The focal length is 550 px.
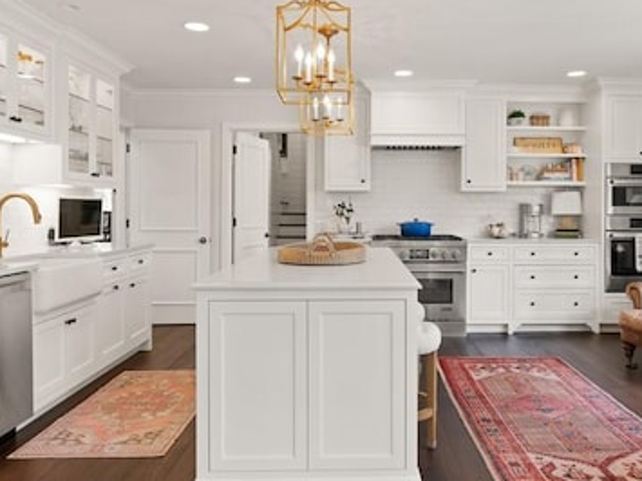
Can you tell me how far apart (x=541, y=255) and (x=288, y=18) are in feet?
11.0

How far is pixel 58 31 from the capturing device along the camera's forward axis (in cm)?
397

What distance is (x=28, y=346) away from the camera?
323cm

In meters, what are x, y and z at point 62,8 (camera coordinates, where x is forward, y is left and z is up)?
(3.61, 1.62, 1.48)

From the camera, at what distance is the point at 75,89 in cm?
433

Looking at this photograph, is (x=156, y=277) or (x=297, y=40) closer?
(x=297, y=40)

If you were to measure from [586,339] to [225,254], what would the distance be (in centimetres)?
369

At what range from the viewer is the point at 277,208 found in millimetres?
8594

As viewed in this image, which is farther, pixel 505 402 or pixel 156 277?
pixel 156 277

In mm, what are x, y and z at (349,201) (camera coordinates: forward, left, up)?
(5971, -329, 429)

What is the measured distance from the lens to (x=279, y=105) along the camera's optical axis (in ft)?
19.4

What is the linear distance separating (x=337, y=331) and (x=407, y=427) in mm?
503

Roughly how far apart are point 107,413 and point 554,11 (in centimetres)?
374

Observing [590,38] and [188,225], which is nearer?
[590,38]

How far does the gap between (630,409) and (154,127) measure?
506 cm

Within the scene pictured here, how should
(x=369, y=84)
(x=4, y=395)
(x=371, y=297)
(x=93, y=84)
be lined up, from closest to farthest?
(x=371, y=297) → (x=4, y=395) → (x=93, y=84) → (x=369, y=84)

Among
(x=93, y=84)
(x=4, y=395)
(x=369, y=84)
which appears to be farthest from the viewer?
(x=369, y=84)

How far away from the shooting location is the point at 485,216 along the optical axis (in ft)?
19.3

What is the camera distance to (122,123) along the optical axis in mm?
5748

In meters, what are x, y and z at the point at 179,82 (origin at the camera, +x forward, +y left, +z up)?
(5.60, 1.38, 1.58)

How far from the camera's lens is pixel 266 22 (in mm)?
3716

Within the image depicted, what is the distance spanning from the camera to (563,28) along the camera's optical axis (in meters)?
3.68

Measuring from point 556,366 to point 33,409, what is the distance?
3.57m
